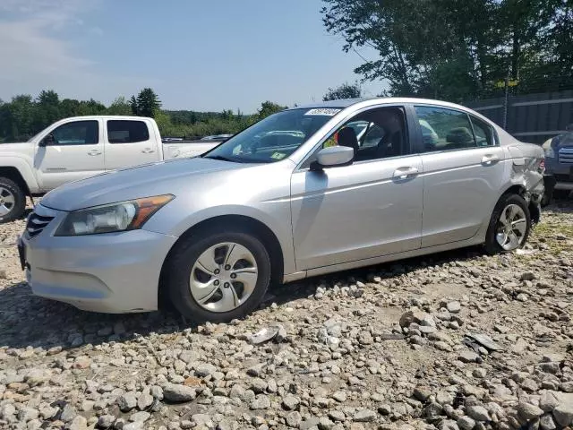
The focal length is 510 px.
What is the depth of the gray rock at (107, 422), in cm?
248.6
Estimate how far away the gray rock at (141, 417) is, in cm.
252.1
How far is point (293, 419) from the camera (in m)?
2.49
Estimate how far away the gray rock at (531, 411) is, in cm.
239.5
